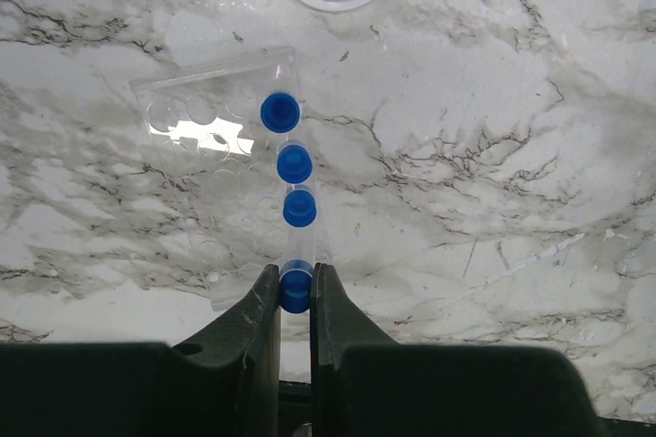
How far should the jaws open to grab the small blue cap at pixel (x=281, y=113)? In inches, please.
about 0.5 in

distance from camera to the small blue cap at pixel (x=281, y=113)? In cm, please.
about 13.7 cm

